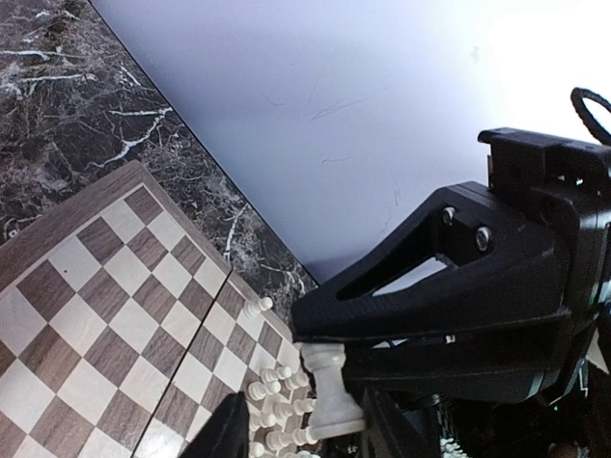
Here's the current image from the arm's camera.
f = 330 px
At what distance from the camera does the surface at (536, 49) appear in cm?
The surface at (536, 49) sits about 36.2 centimetres away.
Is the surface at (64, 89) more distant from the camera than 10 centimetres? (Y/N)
Y
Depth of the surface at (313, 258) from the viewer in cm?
About 57.2 centimetres from the camera.
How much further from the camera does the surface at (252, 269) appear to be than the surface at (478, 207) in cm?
The surface at (252, 269) sits 29.7 centimetres further back.
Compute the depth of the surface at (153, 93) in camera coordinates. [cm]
Roughly 39.3 centimetres.
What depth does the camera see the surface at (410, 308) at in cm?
The surface at (410, 308) sits about 8.1 centimetres away.
